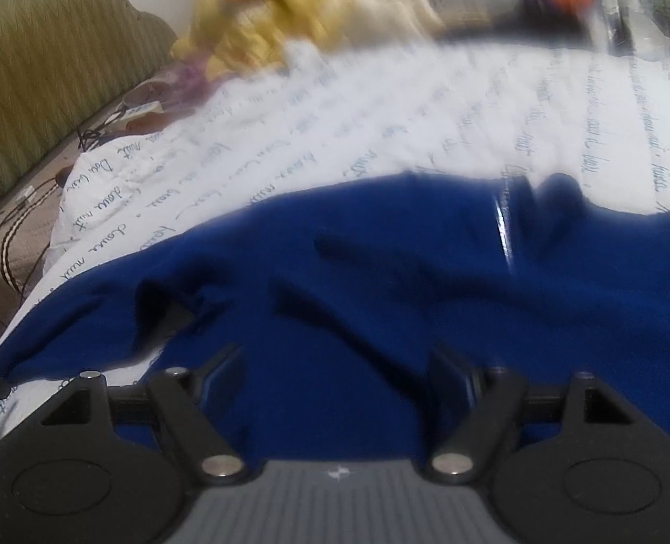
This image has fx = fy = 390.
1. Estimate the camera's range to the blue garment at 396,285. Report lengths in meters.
approx. 0.21 meters
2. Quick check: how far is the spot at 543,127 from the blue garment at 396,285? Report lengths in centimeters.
approx. 25 centimeters
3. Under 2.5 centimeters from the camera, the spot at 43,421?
no
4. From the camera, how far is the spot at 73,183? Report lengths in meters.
approx. 0.47 meters
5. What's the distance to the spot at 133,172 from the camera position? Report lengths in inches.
approx. 20 inches
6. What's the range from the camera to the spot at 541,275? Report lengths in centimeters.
approx. 20 centimeters
